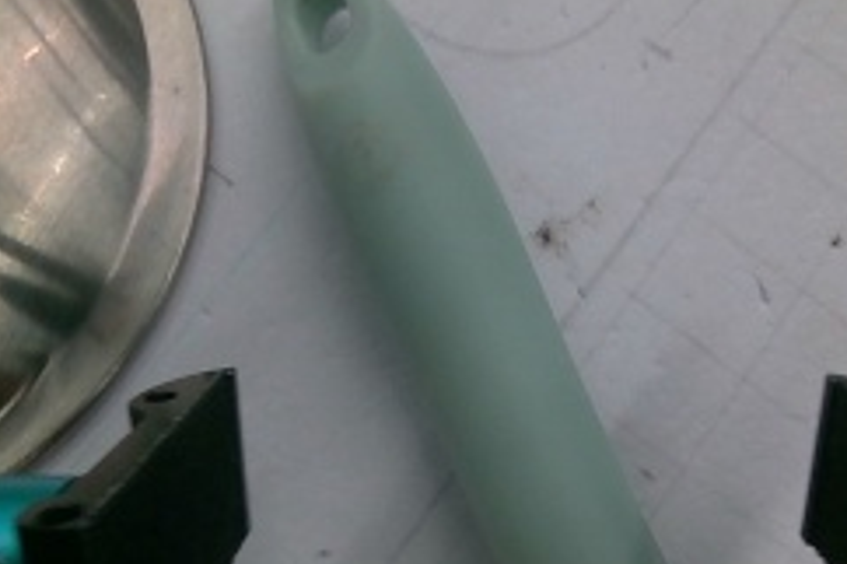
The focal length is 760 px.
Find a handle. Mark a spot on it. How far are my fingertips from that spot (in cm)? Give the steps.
Where the fingertips would meet: at (516, 428), depth ~ 11.4 cm
Handle: at (481, 362), depth ~ 11.0 cm
Forward = object depth - fingertip depth = 11.0 - 11.4 = -0.4 cm
Right of the fingertips ~ -0.5 cm
Down from the fingertips ~ -1.0 cm
Straight-line distance = sqrt(forward**2 + right**2 + down**2) = sqrt((-0.4)**2 + (-0.5)**2 + (-1.0)**2) = 1.2 cm
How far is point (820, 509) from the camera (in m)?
0.094
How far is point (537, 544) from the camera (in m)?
0.108
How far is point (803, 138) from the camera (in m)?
0.137
